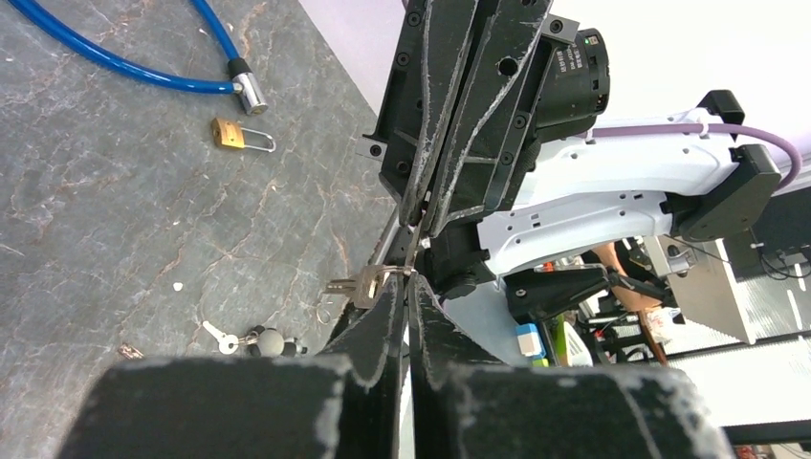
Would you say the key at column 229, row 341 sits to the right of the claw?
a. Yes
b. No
b.
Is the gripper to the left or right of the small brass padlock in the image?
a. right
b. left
a.
